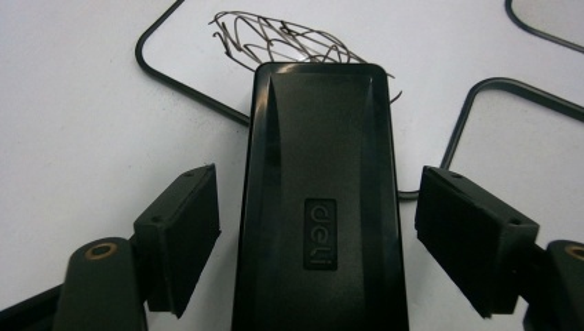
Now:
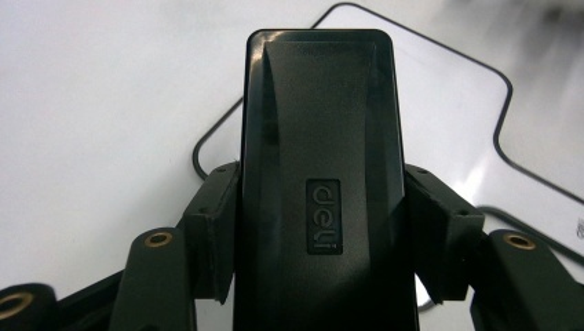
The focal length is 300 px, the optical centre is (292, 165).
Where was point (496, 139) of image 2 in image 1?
[509, 7]
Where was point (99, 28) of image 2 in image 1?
out of view
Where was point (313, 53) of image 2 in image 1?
moved
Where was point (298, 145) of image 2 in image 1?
moved
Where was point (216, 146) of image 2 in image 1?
[165, 41]
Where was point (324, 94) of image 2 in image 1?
moved
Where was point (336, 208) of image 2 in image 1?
moved
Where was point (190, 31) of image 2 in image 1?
out of view
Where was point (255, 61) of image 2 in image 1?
moved
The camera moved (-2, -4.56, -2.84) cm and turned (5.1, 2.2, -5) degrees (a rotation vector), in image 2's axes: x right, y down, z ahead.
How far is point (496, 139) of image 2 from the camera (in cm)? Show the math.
Same point in image 1: (509, 7)
Lens distortion: small
With the camera's turn undone = (509, 7) rotated by (-5.1, -2.2, 5) degrees = (495, 61)
Shift in y = 61 − 139 = -78 px
Pixels from centre = 61 − 165 = -104 px
Depth = (focal length × move down − pixels from centre × move ahead) / shift = (300 × (-4.56) − (-104) × (-2.84)) / (-78) = (-1368 − 295.36) / (-78) = -1663.36 / (-78) = 21.3 cm
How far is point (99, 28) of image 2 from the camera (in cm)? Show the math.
Same point in image 1: out of view, so can't triangulate
Depth by eye ≈ 23.3 cm
